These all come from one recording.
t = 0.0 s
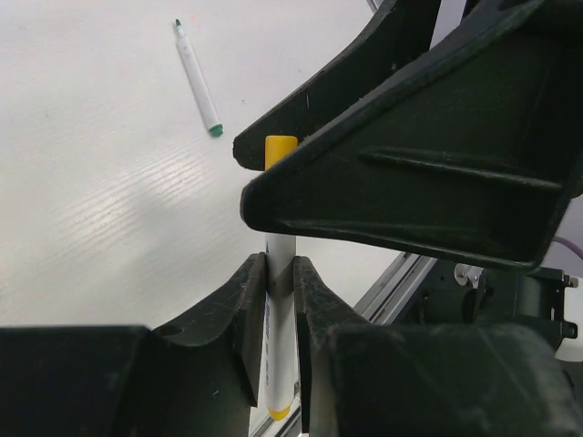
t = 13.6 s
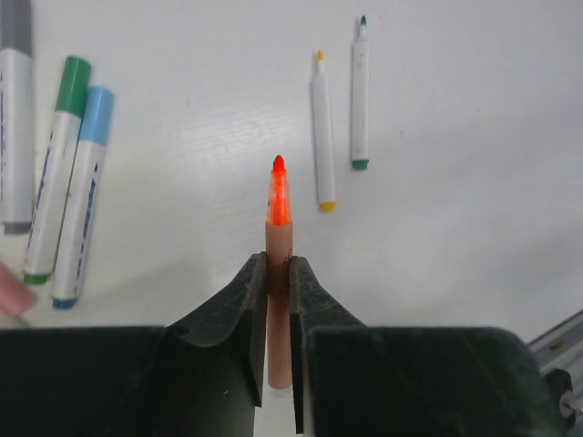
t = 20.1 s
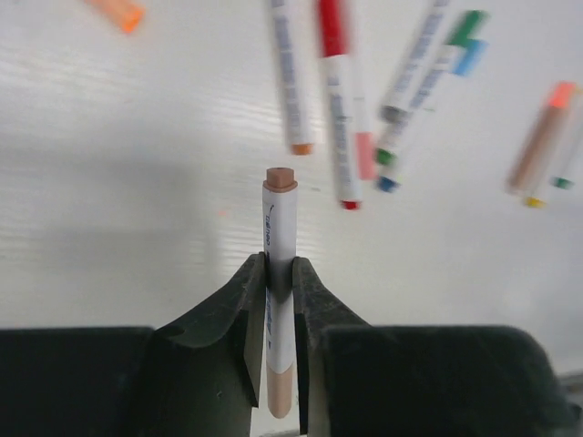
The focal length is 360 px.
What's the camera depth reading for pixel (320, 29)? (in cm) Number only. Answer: 19.7
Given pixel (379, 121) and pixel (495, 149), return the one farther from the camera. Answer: pixel (495, 149)
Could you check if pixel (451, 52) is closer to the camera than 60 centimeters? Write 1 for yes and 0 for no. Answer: 1
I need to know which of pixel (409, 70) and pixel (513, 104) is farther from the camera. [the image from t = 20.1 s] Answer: pixel (513, 104)
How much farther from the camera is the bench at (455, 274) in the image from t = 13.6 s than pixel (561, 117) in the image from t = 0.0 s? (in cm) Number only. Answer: 23.4
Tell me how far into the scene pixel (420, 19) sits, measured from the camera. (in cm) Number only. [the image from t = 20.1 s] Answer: 22.7
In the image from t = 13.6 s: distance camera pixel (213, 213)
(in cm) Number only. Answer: 22.8
